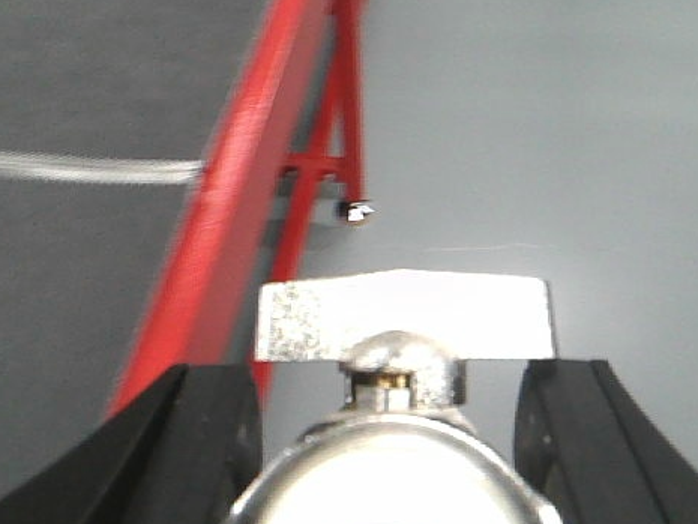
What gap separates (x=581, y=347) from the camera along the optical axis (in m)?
1.392

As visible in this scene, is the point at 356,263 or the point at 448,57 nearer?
the point at 356,263

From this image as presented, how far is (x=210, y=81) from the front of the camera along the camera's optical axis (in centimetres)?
66.3

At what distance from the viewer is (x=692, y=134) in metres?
1.712

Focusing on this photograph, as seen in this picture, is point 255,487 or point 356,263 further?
point 356,263

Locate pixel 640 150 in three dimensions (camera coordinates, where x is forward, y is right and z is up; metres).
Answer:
(1.691, 0.673, 0.257)

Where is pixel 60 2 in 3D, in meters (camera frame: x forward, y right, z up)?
(0.761, -0.295, 0.267)

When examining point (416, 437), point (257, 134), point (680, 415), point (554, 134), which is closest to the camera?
point (416, 437)

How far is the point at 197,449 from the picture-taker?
4.11 inches

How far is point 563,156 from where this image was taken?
66.75 inches

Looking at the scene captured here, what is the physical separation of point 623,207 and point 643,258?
140mm

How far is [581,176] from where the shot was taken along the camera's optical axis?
5.425 ft

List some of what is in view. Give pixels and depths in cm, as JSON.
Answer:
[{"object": "flat butterfly handle", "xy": [407, 319], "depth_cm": 12.5}, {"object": "bare metal valve", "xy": [394, 509], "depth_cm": 9.4}]

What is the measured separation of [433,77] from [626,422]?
6.177 feet

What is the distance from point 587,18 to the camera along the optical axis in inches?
80.14

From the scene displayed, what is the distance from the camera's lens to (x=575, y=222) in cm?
156.8

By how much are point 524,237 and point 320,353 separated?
1.473 meters

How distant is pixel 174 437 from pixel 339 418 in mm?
23
